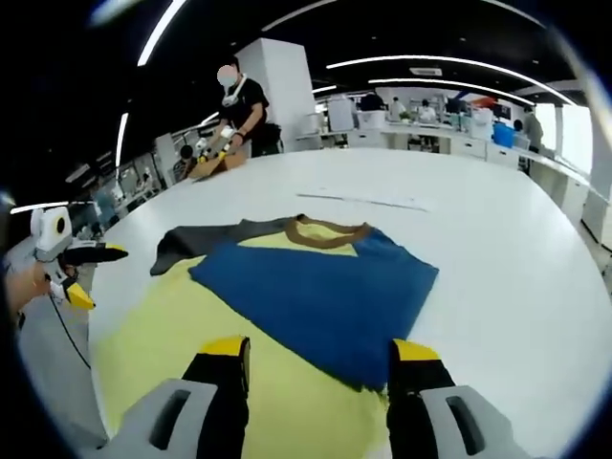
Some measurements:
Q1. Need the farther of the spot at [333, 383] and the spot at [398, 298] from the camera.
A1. spot at [398, 298]

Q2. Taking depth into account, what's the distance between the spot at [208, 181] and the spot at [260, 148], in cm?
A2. 57.6

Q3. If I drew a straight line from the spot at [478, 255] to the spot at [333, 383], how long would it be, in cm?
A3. 23.4

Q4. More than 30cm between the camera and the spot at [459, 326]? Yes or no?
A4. No.

